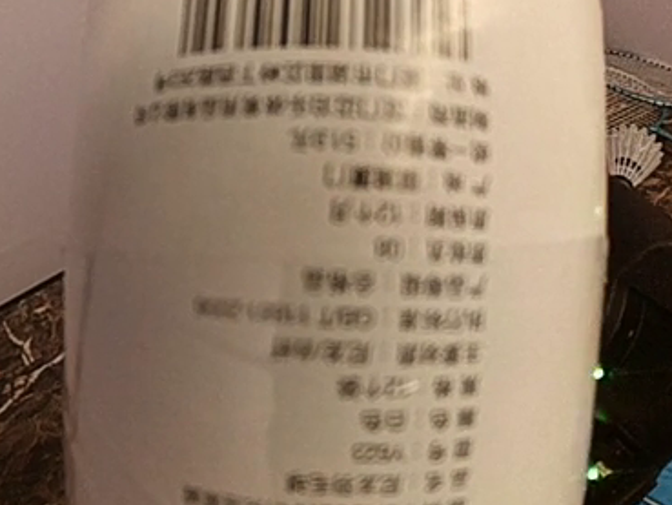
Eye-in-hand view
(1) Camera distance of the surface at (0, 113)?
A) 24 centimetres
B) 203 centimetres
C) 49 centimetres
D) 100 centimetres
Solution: C
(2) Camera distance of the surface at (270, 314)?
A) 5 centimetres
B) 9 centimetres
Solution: A
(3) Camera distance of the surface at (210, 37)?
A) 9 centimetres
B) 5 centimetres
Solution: B
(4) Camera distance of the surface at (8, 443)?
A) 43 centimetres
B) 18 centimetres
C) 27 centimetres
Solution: A
